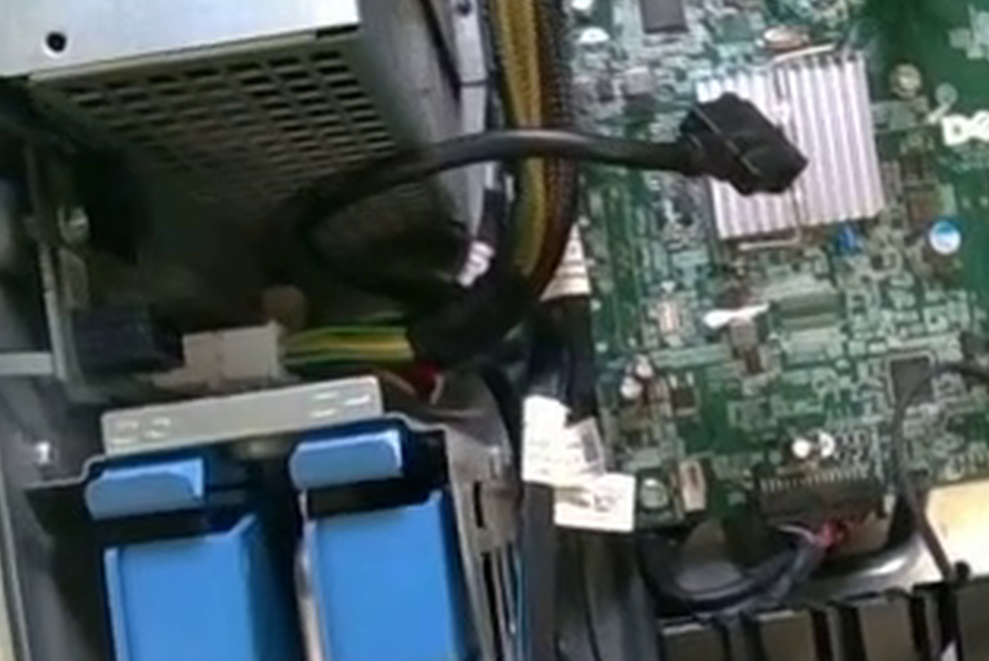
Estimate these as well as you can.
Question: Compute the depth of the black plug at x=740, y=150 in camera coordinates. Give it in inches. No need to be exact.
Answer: 10in or so.

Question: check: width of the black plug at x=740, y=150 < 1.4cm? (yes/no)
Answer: no

